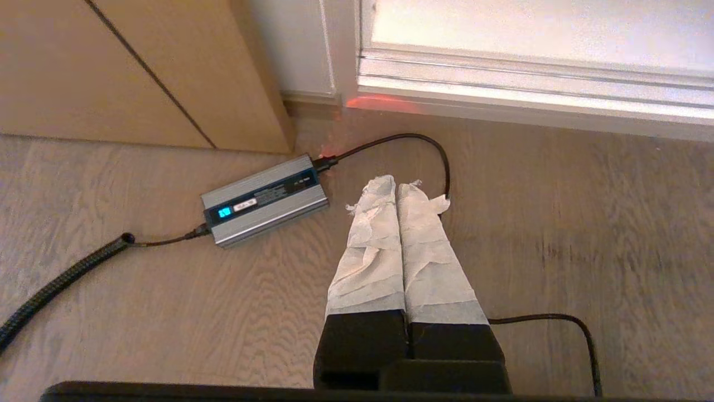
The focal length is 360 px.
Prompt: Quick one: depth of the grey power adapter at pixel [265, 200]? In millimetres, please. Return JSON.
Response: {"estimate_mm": 708}

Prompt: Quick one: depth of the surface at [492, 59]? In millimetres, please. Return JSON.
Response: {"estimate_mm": 776}

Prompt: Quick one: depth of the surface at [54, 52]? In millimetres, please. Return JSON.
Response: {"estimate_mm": 508}

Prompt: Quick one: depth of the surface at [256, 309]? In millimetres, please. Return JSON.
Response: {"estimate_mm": 706}

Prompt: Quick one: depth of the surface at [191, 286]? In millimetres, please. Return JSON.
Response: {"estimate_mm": 718}

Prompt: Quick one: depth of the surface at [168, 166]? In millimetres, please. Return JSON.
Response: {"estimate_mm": 786}

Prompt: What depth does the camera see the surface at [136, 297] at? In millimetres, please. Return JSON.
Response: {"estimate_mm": 713}

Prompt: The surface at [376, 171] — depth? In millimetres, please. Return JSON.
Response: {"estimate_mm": 773}

